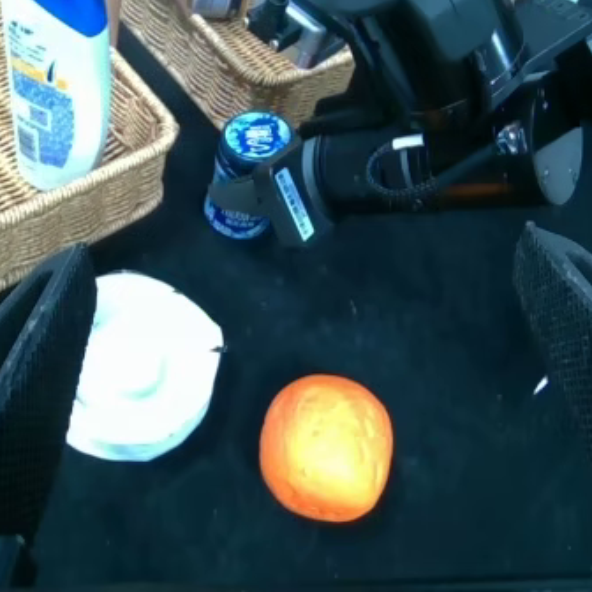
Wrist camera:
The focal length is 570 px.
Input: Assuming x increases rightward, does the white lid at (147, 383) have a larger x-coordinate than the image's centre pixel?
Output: No
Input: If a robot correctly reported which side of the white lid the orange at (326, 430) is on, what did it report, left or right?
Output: Right
